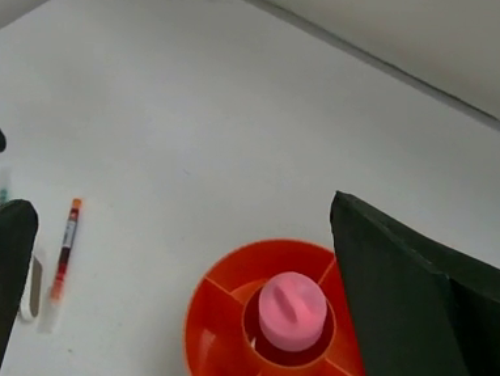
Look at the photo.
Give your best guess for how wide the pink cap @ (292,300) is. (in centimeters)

Approx. 4.0cm

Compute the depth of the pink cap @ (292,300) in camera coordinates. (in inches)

Approx. 12.2in

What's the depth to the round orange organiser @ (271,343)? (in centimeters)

Approx. 32.7cm

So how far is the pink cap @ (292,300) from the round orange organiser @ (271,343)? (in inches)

Approx. 1.5in

